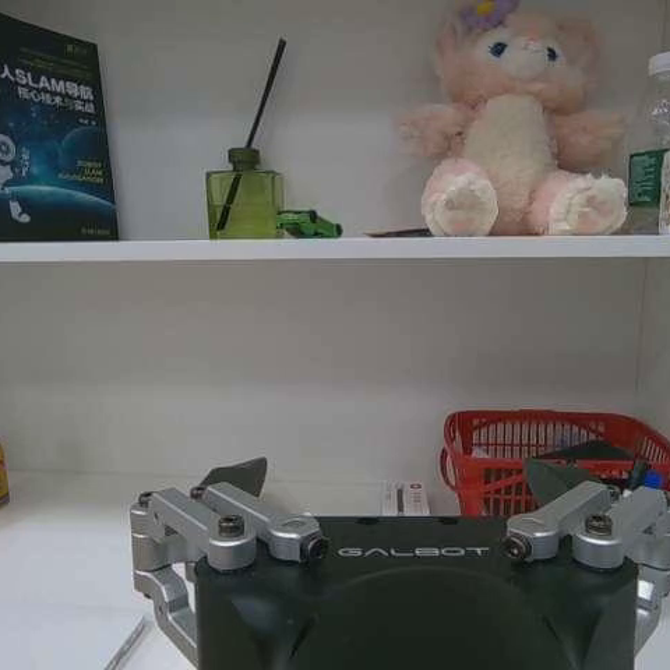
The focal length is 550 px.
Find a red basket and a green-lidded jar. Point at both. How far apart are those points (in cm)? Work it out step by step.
Red basket: at (472, 433), depth ~ 74.5 cm
Green-lidded jar: at (258, 201), depth ~ 69.6 cm
Difference in the image plane ~ 41.2 cm
Depth difference = 74.5 - 69.6 = 4.9 cm
Straight-line distance = sqrt(difference in the image plane**2 + depth difference**2) = sqrt(41.2**2 + 4.9**2) = 41.5 cm
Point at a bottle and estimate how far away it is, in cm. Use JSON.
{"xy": [665, 122], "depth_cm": 53.9}
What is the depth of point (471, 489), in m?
0.591
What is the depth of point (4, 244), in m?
0.531
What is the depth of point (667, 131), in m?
0.536
